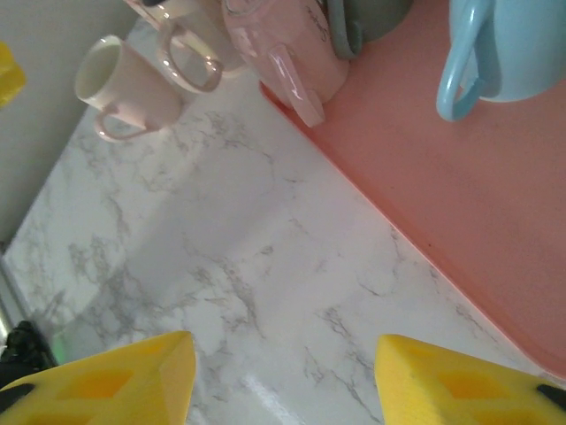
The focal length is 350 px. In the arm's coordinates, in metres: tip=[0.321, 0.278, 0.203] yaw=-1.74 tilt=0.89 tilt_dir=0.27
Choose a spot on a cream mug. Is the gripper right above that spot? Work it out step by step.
Cream mug: at (189, 24)
Going straight down, the gripper lands at: (409, 345)
Error right in the image: about -0.158 m
Error up in the image: about 0.298 m
Image right, in the arm's axes = (cos(yaw), sin(yaw)) = (cos(-1.74), sin(-1.74)) = (-0.168, -0.986)
Image up, in the arm's axes = (-sin(yaw), cos(yaw)) = (0.986, -0.168)
Move = error right * image right + error up * image up = -0.158 * (-0.168, -0.986) + 0.298 * (0.986, -0.168) = (0.320, 0.106) m
New position = tip + move = (0.321, 0.278) + (0.320, 0.106) = (0.641, 0.384) m
Distance to move = sqrt(0.320^2 + 0.106^2) = 0.337 m
Lined up (within 0.02 m)? 0.337 >= 0.02, so no
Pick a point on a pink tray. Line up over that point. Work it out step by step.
Pink tray: at (472, 188)
Going straight down, the gripper lands at: (409, 345)
Error right in the image: about 0.059 m
Error up in the image: about 0.108 m
Image right, in the arm's axes = (cos(yaw), sin(yaw)) = (cos(-1.74), sin(-1.74)) = (-0.168, -0.986)
Image up, in the arm's axes = (-sin(yaw), cos(yaw)) = (0.986, -0.168)
Move = error right * image right + error up * image up = 0.059 * (-0.168, -0.986) + 0.108 * (0.986, -0.168) = (0.097, -0.076) m
New position = tip + move = (0.321, 0.278) + (0.097, -0.076) = (0.418, 0.202) m
Distance to move = sqrt(0.097^2 + (-0.076)^2) = 0.123 m
Lined up to begin with (within 0.02 m)? 0.123 >= 0.02, so no
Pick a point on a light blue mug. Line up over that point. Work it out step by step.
Light blue mug: at (508, 52)
Going straight down, the gripper lands at: (409, 345)
Error right in the image: about 0.090 m
Error up in the image: about 0.173 m
Image right, in the arm's axes = (cos(yaw), sin(yaw)) = (cos(-1.74), sin(-1.74)) = (-0.168, -0.986)
Image up, in the arm's axes = (-sin(yaw), cos(yaw)) = (0.986, -0.168)
Move = error right * image right + error up * image up = 0.090 * (-0.168, -0.986) + 0.173 * (0.986, -0.168) = (0.155, -0.118) m
New position = tip + move = (0.321, 0.278) + (0.155, -0.118) = (0.476, 0.160) m
Distance to move = sqrt(0.155^2 + (-0.118)^2) = 0.195 m
Lined up to begin with (within 0.02 m)? 0.195 >= 0.02, so no
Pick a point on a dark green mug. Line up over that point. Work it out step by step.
Dark green mug: at (358, 21)
Going straight down, the gripper lands at: (409, 345)
Error right in the image: about -0.004 m
Error up in the image: about 0.268 m
Image right, in the arm's axes = (cos(yaw), sin(yaw)) = (cos(-1.74), sin(-1.74)) = (-0.168, -0.986)
Image up, in the arm's axes = (-sin(yaw), cos(yaw)) = (0.986, -0.168)
Move = error right * image right + error up * image up = -0.004 * (-0.168, -0.986) + 0.268 * (0.986, -0.168) = (0.265, -0.041) m
New position = tip + move = (0.321, 0.278) + (0.265, -0.041) = (0.586, 0.237) m
Distance to move = sqrt(0.265^2 + (-0.041)^2) = 0.268 m
Lined up to begin with (within 0.02 m)? 0.268 >= 0.02, so no
